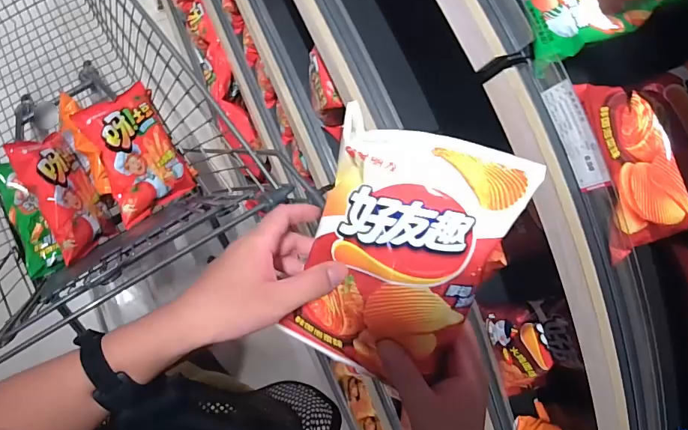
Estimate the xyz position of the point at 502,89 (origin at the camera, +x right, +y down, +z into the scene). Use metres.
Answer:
(0.141, -0.111, 0.382)

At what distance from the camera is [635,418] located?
37.2cm

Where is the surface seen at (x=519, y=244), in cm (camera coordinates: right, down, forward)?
(25.3, 4.1, 63.4)

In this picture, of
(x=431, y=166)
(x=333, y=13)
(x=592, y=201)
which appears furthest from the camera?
(x=333, y=13)

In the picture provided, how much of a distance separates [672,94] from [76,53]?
1.066 meters

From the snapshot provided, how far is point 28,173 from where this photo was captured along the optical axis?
2.040 ft

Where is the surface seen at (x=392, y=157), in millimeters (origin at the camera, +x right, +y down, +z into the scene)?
(35, -42, 334)

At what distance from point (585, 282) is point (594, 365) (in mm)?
87

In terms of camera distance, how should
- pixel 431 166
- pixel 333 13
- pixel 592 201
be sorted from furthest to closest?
pixel 333 13 > pixel 592 201 > pixel 431 166

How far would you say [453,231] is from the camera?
12.66 inches

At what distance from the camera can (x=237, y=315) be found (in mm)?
324

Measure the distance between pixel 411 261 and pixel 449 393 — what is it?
0.364ft

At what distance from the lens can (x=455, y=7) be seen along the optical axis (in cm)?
38.9

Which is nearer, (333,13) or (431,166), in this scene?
(431,166)

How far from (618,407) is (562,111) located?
11.21 inches

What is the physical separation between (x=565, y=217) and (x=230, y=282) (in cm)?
28.7

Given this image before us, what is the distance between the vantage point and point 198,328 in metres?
0.316

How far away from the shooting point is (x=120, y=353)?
0.975 ft

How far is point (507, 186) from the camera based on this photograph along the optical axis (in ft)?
1.066

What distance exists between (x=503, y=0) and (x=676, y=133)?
19.9cm

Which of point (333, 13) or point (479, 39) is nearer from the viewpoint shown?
point (479, 39)

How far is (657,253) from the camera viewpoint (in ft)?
1.353
